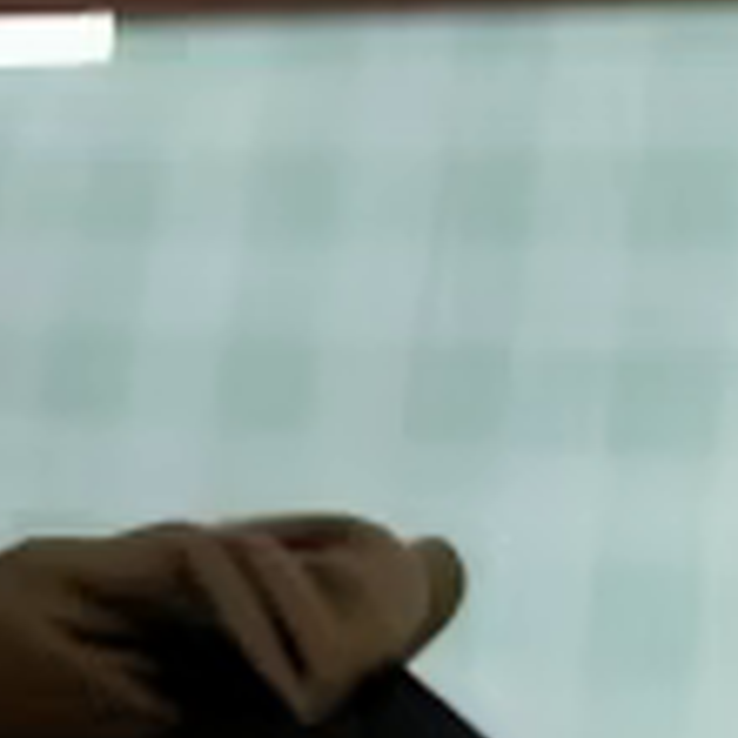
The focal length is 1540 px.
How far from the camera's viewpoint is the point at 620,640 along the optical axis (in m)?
0.534

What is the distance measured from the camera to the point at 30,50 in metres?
0.660

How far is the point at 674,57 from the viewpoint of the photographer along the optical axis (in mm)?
579

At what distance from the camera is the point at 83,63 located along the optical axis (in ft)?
2.140

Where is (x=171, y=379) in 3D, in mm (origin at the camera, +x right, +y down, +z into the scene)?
(-78, 4, 602)

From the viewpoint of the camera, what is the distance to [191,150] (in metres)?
0.626

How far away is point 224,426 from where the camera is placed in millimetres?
590

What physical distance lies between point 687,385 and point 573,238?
0.070 metres

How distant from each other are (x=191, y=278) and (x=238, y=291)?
0.070ft

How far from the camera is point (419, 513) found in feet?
1.844

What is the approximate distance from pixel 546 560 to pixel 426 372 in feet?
0.275

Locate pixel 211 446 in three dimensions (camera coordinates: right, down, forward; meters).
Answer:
(-0.061, 0.030, 0.589)

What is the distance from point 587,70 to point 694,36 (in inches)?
1.60

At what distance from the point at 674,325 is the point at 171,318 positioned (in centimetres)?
19.5

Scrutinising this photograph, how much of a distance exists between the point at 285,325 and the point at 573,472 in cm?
12.6

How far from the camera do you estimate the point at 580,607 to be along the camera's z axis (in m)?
0.540

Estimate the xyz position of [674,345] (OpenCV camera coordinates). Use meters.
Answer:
(0.109, -0.008, 0.555)

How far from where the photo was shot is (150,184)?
627 mm
